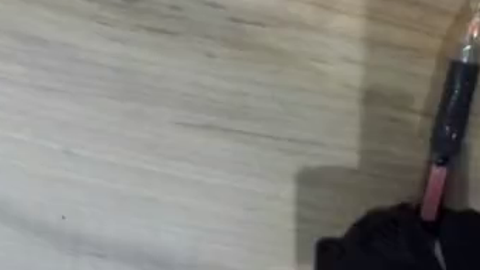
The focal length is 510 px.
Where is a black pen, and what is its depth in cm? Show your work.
Position in the image: (449, 125)
Edges: (426, 221), (479, 3)
Apparent size = √((479 − 426)² + (221 − 3)²) = 224 px
Actual size ≈ 8.4 cm
Distance = focal length × actual size / apparent size = 510 × 8.4 / 224 = 19.1 cm
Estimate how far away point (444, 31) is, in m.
0.18
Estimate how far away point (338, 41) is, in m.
0.18
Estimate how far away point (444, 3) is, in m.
0.18
